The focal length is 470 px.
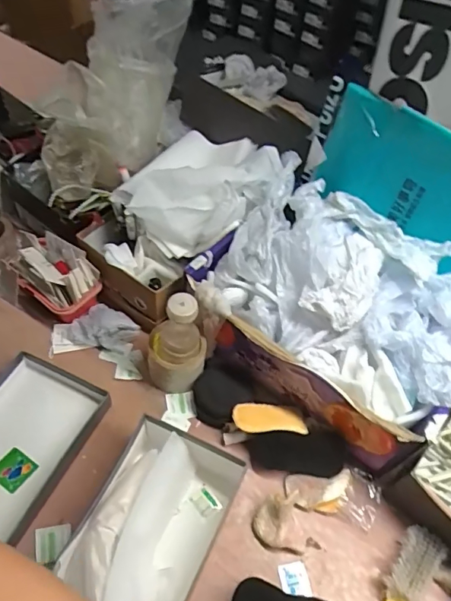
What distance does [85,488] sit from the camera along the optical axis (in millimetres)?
649

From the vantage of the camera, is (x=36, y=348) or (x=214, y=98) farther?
(x=214, y=98)

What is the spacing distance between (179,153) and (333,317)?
1.446 ft

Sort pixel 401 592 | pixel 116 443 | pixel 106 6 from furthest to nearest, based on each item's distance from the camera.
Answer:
pixel 106 6 → pixel 116 443 → pixel 401 592

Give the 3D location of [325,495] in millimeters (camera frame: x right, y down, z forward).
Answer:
(137, 269, 636)

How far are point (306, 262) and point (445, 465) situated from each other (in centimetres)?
36.5

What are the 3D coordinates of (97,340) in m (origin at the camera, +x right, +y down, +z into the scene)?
(-0.211, 0.066, 0.761)

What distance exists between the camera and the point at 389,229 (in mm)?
718

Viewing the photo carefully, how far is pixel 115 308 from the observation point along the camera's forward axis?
0.817 metres

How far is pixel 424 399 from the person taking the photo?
612 mm

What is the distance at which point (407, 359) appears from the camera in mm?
640

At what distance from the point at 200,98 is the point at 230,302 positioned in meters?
0.469

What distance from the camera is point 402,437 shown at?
0.584 meters

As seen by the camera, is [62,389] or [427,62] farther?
[62,389]

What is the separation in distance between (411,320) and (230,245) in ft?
0.952

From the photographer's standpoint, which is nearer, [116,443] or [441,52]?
[441,52]

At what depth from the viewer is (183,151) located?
2.896 ft

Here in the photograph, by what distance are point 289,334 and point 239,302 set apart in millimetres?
90

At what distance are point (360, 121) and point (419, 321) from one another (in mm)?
309

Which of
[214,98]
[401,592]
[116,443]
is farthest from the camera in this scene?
[214,98]

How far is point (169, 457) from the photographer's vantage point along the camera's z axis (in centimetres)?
59.4

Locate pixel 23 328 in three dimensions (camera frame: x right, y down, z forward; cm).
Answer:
(-34.3, 4.9, 78.2)

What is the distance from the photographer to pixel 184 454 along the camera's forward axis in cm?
60.4
